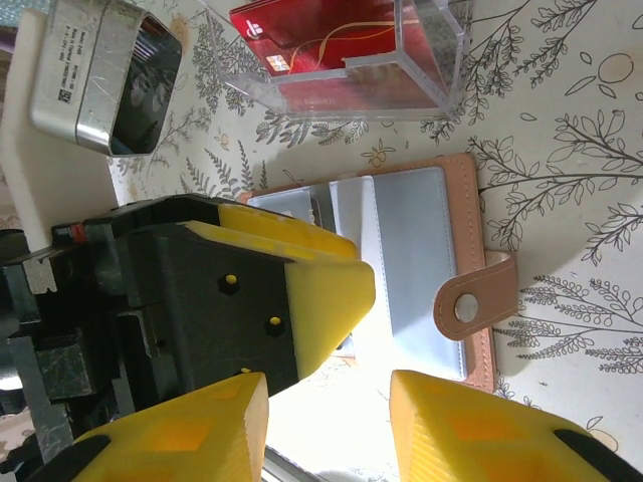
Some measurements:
Input: Am I right that the spot at (x=462, y=198) is closer to the camera than the spot at (x=123, y=40), or not? (Y/N)
Output: N
Input: Am I right that the spot at (x=591, y=124) is closer to the camera than the spot at (x=221, y=333), or not? (Y/N)
Output: N
Input: Where along the depth axis is the spot at (x=2, y=327), counting from the camera? Measure in centimeters. Number only.
Output: 11.5
Input: What is the depth value of the spot at (x=155, y=24)? Measure in centimeters. Number only.
Output: 11.9
